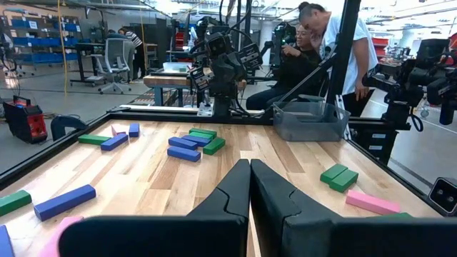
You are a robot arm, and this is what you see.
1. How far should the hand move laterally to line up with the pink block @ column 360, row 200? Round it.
21 cm right.
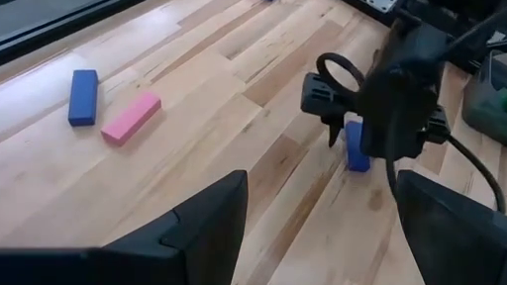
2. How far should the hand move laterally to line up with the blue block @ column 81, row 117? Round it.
25 cm left.
